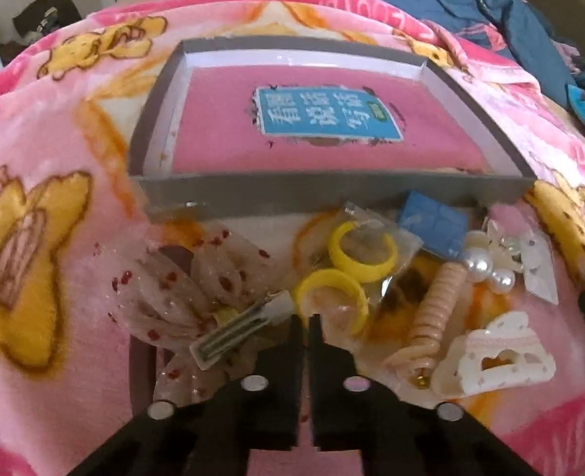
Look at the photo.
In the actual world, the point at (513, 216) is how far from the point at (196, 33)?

Approx. 472 millimetres

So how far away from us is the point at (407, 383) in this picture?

Approx. 126 millimetres

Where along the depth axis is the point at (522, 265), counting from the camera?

Approx. 160 millimetres

